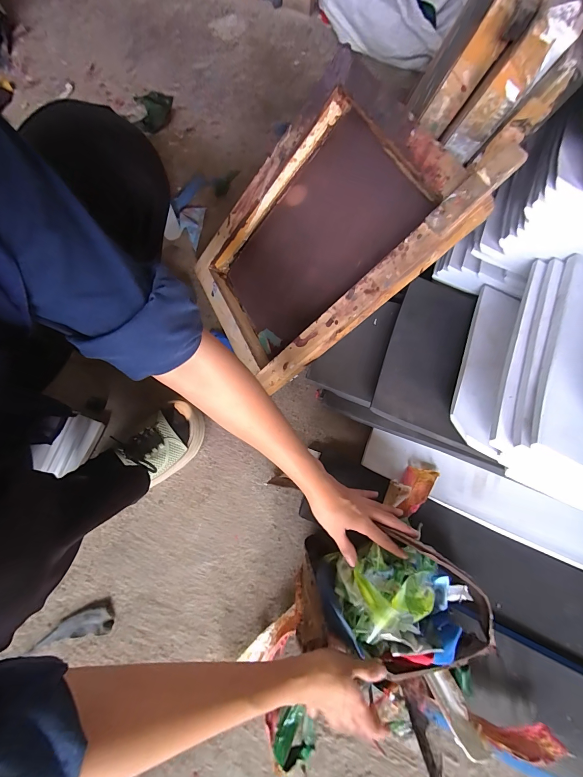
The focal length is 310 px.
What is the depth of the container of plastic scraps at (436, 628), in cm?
38.9
